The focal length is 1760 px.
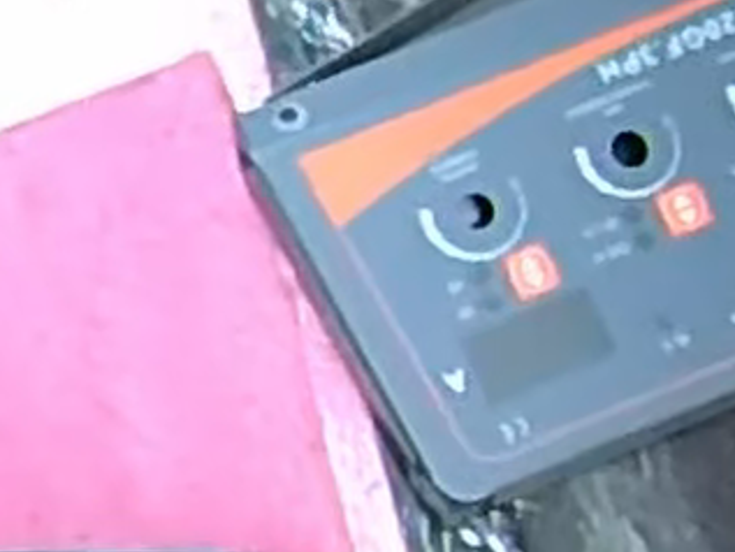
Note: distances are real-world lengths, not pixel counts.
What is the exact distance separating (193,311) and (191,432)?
0.116 ft

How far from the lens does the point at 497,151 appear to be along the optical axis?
0.507m

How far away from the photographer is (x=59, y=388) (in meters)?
0.496

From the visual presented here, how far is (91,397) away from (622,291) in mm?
152

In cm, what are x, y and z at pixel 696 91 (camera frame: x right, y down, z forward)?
(9.4, -5.3, 51.6)

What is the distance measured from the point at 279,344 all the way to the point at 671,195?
11.8cm

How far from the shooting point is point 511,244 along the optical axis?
1.641 ft

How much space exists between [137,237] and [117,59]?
57 millimetres

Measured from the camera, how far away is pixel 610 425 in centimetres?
49.4

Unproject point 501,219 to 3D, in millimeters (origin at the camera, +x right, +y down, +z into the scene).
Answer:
(38, -16, 504)

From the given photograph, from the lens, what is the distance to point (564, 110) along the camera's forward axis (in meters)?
0.511

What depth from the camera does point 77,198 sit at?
0.512m

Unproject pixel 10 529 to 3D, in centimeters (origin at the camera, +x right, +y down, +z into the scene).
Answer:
(-9.8, 7.0, 47.9)

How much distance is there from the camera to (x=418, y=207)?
0.501 m

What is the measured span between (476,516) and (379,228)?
0.281 feet

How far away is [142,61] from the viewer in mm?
528

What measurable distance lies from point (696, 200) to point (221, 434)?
15.0cm

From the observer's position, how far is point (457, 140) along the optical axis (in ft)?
1.661
